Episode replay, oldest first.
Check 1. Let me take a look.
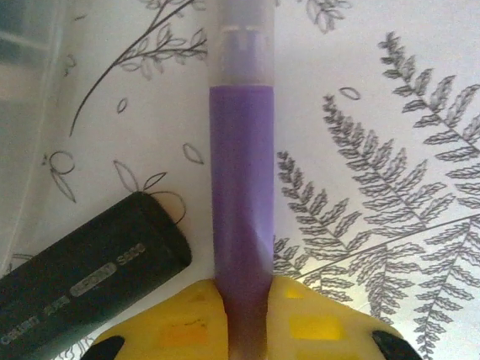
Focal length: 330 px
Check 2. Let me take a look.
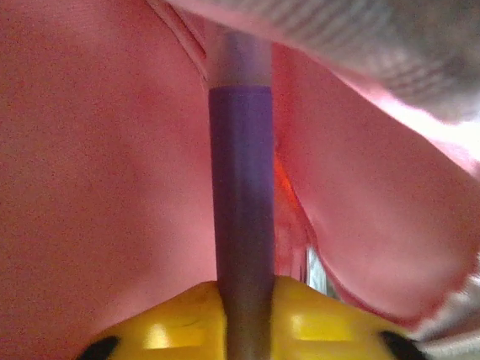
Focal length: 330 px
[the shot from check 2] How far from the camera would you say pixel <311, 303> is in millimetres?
76 mm
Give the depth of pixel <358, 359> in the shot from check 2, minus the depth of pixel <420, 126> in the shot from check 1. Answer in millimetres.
-21 mm
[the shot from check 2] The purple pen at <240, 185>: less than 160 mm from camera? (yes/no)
yes
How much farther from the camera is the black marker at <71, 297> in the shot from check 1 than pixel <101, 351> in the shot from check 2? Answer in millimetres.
20 mm
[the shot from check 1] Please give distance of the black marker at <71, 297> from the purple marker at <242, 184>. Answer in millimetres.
52 mm
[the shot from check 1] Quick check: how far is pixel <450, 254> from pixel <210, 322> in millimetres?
68 mm
